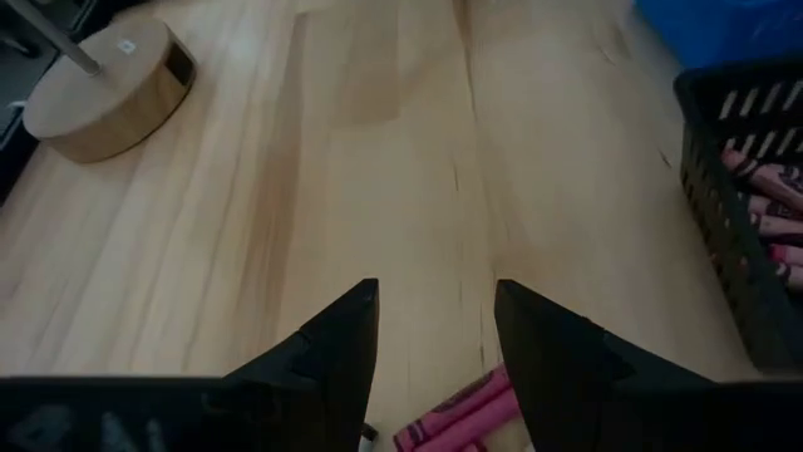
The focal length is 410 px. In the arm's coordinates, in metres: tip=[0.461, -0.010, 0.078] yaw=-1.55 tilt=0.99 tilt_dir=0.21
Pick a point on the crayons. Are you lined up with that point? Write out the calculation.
Crayons: at (458, 408)
Spot straight below the gripper: (478, 375)
Error right in the picture: about -0.008 m
Error up in the picture: about -0.013 m
Picture right, in the arm's axes = (cos(yaw), sin(yaw)) = (cos(-1.55), sin(-1.55)) = (0.021, -1.000)
Picture up, in the arm's axes = (-sin(yaw), cos(yaw)) = (1.000, 0.021)
Move = error right * picture right + error up * picture up = -0.008 * (0.021, -1.000) + (-0.013) * (1.000, 0.021) = (-0.013, 0.008) m
Goal = tip + move = (0.461, -0.010) + (-0.013, 0.008) = (0.448, -0.002) m
Distance to move = sqrt((-0.013)^2 + 0.008^2) = 0.015 m
Lined up (within 0.02 m)? 0.015 < 0.02, so yes
